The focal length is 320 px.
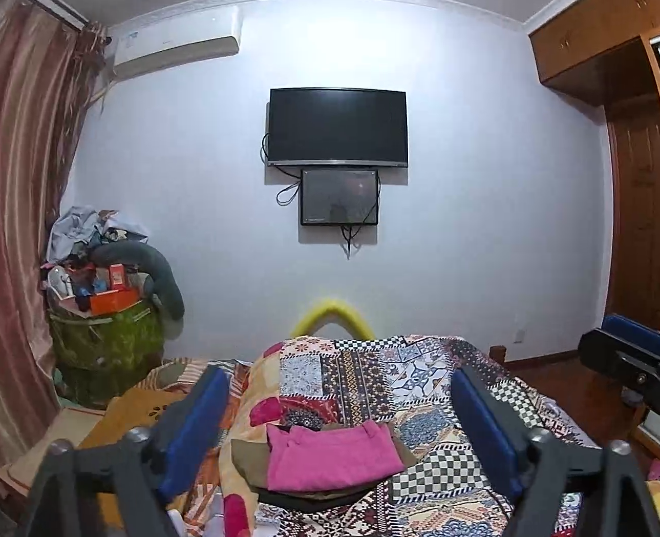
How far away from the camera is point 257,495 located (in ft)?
1.46

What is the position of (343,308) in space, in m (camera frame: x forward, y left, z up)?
(1.697, -0.072, -0.214)

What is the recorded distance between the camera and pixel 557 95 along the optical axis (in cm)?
157.2

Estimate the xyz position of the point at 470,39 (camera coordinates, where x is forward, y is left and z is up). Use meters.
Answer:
(1.501, -0.895, 1.517)

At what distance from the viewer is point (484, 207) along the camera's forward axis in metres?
1.67

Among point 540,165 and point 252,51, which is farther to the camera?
point 540,165

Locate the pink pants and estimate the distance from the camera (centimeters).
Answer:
(332,455), 52.9 centimeters

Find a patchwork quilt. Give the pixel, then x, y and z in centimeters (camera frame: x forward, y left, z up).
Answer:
(440, 529), at (30.6, -15.2, -36.0)

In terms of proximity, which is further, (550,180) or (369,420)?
(550,180)

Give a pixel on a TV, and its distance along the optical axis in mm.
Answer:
(338,126), 1500 mm

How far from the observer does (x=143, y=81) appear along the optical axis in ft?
4.80

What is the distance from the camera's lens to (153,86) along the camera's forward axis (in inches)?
58.16

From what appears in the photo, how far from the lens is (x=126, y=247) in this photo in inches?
54.88

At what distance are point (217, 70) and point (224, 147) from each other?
50.8cm

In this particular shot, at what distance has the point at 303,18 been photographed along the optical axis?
145.0 centimetres

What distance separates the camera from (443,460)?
0.46 m

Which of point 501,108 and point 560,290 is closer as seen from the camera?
point 501,108

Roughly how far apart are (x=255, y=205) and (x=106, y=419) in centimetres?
125.6

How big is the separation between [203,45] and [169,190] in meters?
0.88

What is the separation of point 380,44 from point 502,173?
41.83 inches
